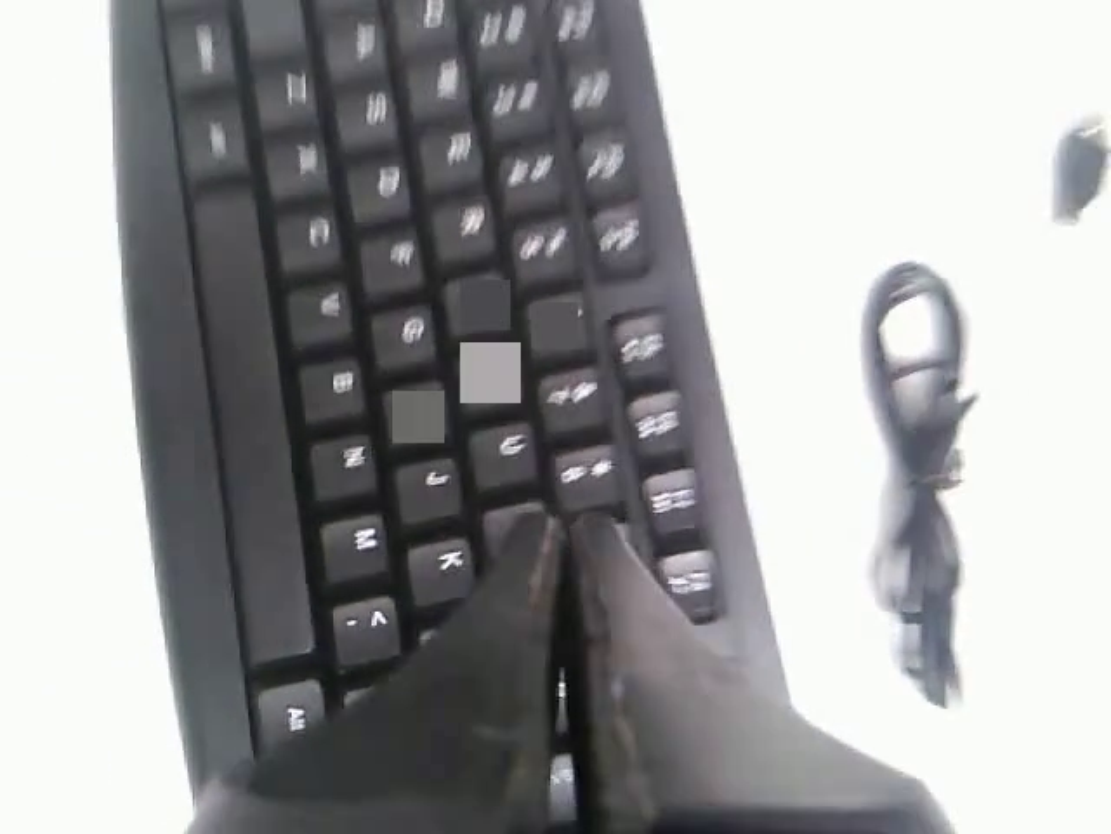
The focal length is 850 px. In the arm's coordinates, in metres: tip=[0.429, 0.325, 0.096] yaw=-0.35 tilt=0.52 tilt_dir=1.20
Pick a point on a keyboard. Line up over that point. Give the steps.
Keyboard: at (419, 329)
Where the gripper would land: (546, 577)
Error right in the image: about -0.034 m
Error up in the image: about 0.060 m
Image right, in the arm's axes = (cos(yaw), sin(yaw)) = (cos(-0.35), sin(-0.35)) = (0.939, -0.343)
Image up, in the arm's axes = (-sin(yaw), cos(yaw)) = (0.343, 0.939)
Move = error right * image right + error up * image up = -0.034 * (0.939, -0.343) + 0.060 * (0.343, 0.939) = (-0.011, 0.068) m
Goal = tip + move = (0.429, 0.325) + (-0.011, 0.068) = (0.418, 0.393) m
Length of the move = sqrt((-0.011)^2 + 0.068^2) = 0.069 m
Already lined up (within 0.02 m)? 0.069 >= 0.02, so no
